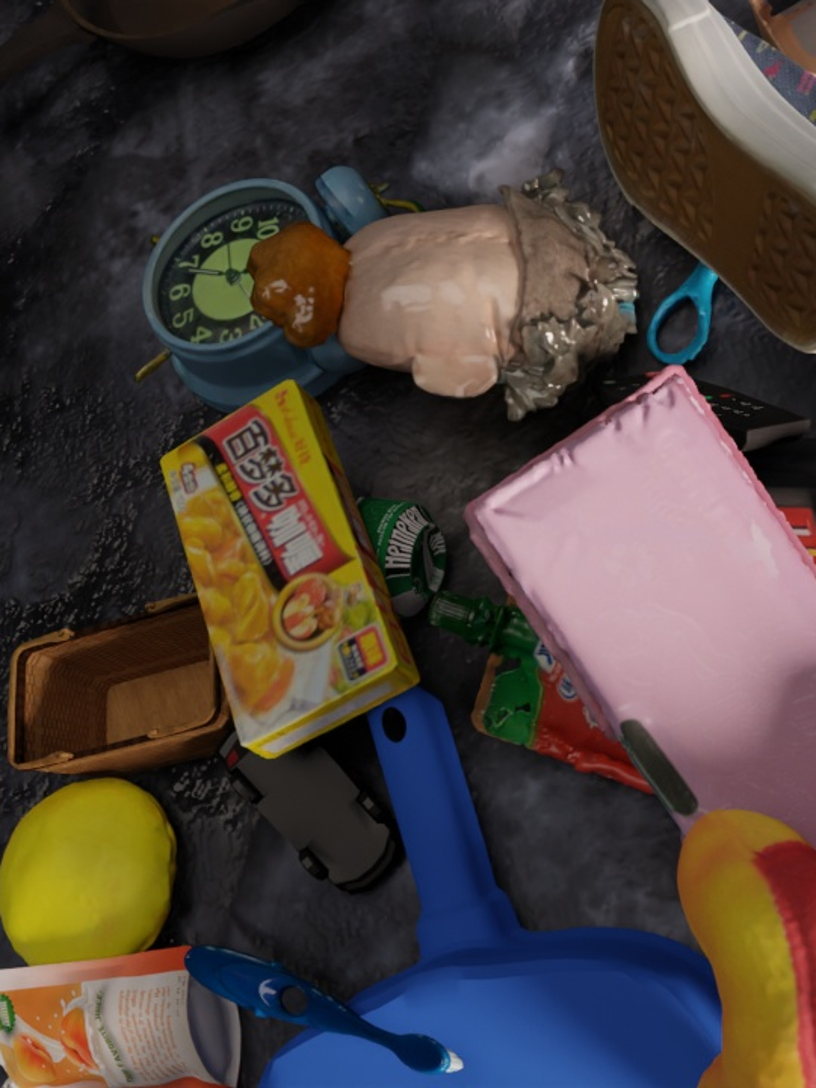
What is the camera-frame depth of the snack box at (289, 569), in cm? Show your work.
Opposite edges: (223, 419), (337, 727)
Physical size parallel to the image plane: about 14.0 cm
Size in the image = sqrt((337 - 223)^2 + (727 - 419)^2) = 328 px
Focal length: about 1390 px
Distance = focal length * physical size / size in the image = 1390 * 14.0 / 328 = 59.3 cm
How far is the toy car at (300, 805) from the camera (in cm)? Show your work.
Opposite edges: (234, 735), (367, 890)
Physical size parallel to the image plane: about 8.8 cm
Size in the image = sqrt((367 - 234)^2 + (890 - 735)^2) = 204 px
Distance = focal length * physical size / size in the image = 1390 * 8.8 / 204 = 60.0 cm
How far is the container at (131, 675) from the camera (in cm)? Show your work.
Opposite edges: (7, 696), (225, 697)
Physical size parallel to the image plane: about 10.2 cm
Size in the image = sqrt((225 - 7)^2 + (697 - 696)^2) = 218 px
Distance = focal length * physical size / size in the image = 1390 * 10.2 / 218 = 65.0 cm
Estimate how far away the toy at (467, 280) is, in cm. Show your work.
Opposite edges: (291, 342), (636, 272)
Physical size parallel to the image plane: about 15.5 cm
Size in the image = sqrt((636 - 291)^2 + (342 - 272)^2) = 352 px
Distance = focal length * physical size / size in the image = 1390 * 15.5 / 352 = 61.2 cm
